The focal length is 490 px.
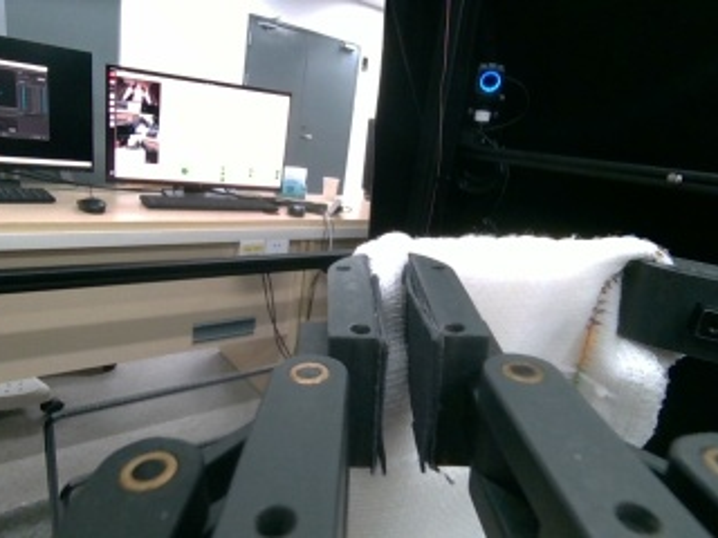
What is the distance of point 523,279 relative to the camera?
0.393ft

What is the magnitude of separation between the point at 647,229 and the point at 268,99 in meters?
1.207

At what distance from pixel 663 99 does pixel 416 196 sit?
2.065 feet

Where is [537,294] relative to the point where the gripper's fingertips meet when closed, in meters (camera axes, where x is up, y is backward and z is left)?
(0.000, -0.011, -0.039)

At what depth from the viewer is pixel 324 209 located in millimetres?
1762

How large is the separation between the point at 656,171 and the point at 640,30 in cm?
33.3

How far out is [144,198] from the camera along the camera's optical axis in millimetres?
1421

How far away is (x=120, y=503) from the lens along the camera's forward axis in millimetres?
48

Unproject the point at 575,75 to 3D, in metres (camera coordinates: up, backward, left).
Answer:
(0.481, -1.222, -0.534)

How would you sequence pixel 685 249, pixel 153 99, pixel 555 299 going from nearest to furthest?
pixel 555 299
pixel 685 249
pixel 153 99

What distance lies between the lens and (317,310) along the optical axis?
66.13 inches

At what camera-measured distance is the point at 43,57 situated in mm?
1282

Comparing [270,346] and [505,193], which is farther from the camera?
[270,346]

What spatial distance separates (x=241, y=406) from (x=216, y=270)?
2.776 feet

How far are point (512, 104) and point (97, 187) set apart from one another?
1277 mm

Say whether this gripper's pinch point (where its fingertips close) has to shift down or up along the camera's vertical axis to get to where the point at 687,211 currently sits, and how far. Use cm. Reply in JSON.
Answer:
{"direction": "up", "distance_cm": 12.8}

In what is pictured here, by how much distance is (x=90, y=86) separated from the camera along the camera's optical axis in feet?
4.478

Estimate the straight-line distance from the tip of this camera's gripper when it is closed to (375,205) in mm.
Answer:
1308

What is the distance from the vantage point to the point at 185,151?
154.1 centimetres

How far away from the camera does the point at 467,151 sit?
1.400 m

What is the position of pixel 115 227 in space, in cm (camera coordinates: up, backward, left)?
(10.3, -116.9, 60.3)

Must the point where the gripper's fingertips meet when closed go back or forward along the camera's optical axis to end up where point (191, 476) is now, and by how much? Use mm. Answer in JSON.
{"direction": "back", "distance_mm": 61}

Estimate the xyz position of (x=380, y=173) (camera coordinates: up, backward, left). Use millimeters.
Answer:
(270, -1380, -58)

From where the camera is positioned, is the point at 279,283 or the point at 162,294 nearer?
the point at 162,294

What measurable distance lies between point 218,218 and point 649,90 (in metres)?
1.132

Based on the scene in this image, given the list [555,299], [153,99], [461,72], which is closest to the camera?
[555,299]
